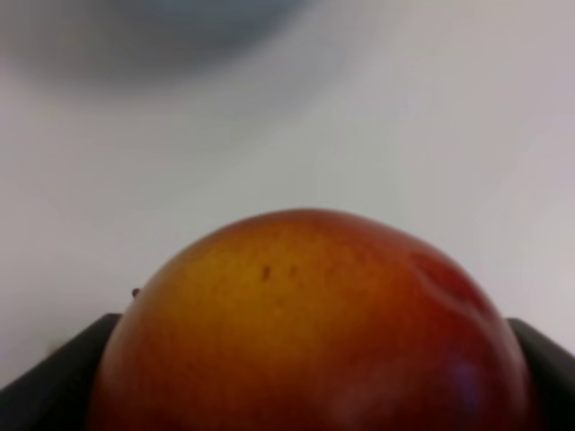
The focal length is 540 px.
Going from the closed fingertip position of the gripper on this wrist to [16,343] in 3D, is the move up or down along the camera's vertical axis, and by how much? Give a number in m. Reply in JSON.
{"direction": "down", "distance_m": 0.030}

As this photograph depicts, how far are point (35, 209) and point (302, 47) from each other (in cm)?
16.4

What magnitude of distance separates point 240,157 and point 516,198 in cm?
15.0

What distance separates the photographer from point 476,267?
0.29 metres

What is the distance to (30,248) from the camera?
267mm

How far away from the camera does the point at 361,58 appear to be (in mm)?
306

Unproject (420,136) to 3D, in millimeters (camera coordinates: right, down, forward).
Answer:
(70, -46, 300)

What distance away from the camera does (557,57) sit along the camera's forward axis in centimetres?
31.2

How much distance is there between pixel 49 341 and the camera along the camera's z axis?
267 millimetres

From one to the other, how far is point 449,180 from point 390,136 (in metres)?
0.04

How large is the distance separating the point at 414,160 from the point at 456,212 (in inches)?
1.42

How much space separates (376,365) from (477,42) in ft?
0.93

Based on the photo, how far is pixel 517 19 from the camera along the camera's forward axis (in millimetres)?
314

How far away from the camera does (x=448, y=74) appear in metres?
0.31

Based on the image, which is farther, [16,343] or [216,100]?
[216,100]

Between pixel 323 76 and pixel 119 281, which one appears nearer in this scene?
pixel 119 281

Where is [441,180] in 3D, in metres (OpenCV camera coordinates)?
(0.081, -0.021, 0.296)

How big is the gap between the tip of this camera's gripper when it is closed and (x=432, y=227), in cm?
18.3

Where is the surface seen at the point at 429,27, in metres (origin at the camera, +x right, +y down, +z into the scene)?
(0.078, -0.109, 0.311)

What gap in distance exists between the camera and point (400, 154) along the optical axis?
0.977 ft

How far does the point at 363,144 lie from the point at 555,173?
106 millimetres

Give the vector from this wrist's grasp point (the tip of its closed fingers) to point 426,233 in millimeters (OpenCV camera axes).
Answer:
(68, -23, 166)

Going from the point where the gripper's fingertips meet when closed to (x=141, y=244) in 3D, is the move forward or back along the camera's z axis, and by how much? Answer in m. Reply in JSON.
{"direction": "forward", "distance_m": 0.151}

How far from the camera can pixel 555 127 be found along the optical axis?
30.5 cm
